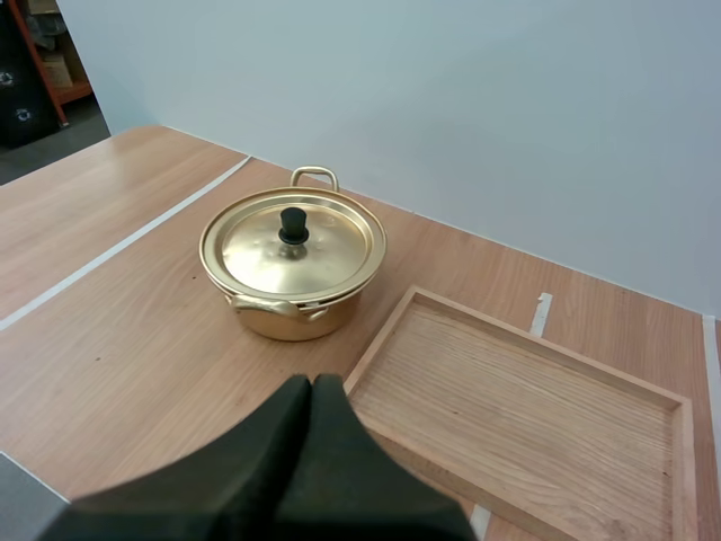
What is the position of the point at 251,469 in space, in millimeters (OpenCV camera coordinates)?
(-16, 29, 64)

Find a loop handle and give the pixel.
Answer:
(313, 176)

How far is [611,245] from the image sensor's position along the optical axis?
47.6 centimetres

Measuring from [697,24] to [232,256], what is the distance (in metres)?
0.42

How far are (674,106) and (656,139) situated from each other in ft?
0.10

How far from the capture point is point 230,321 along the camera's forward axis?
1.396ft

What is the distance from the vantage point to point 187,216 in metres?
0.54

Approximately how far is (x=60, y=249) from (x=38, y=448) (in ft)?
0.80

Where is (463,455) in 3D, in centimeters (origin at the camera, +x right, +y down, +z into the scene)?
(7.7, 13.9, 33.3)

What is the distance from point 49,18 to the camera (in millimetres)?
2074

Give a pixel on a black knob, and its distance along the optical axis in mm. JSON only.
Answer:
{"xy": [294, 223], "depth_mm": 387}

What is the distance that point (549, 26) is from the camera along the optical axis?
1.243ft

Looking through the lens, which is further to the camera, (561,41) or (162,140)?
(162,140)

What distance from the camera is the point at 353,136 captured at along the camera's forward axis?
549 millimetres

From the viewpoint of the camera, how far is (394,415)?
0.35 m

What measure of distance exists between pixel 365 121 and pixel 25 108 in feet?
7.41

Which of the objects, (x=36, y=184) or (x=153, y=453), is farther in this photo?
(x=36, y=184)

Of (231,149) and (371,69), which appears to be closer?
(371,69)

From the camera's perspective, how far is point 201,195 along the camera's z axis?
57.6cm
